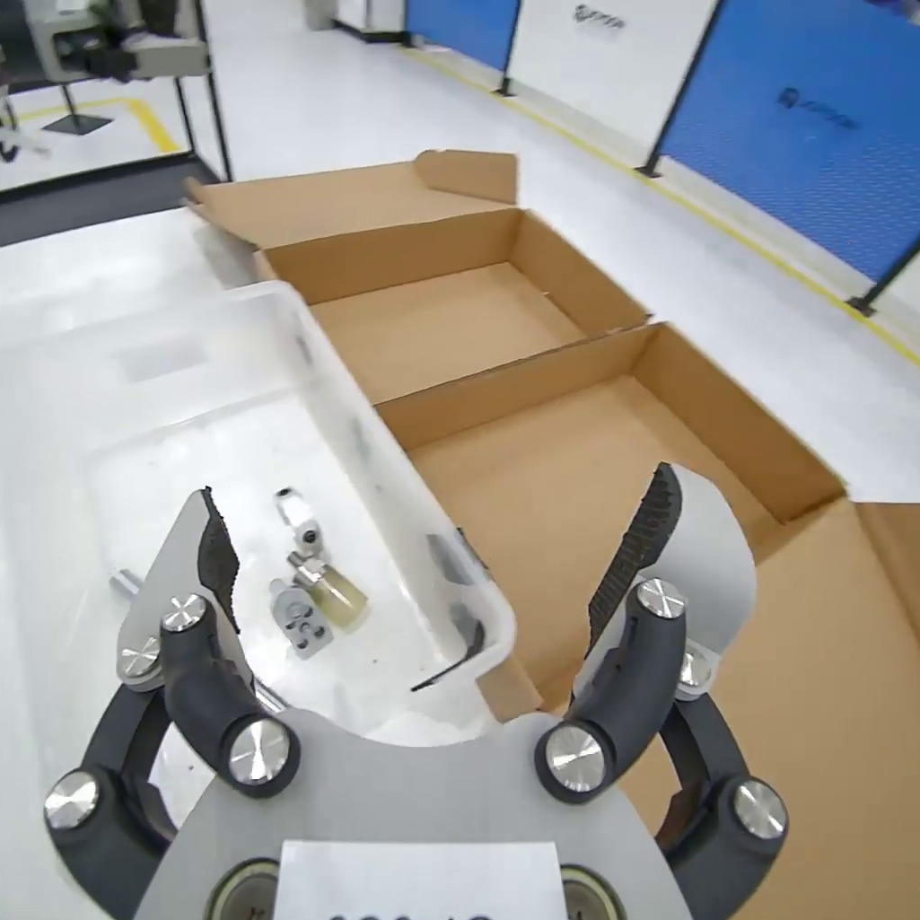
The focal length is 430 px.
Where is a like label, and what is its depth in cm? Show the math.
Position in the image: (415, 897)
Edge pixels: (276, 894), (563, 894)
Size in the image = 563 - 276 = 287 px
Physical size ≈ 3.3 cm
Depth = focal length * physical size / size in the image = 430 * 3.3 / 287 = 4.9 cm
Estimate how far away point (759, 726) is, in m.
0.250
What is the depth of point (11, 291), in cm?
39.4
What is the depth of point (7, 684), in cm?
23.6
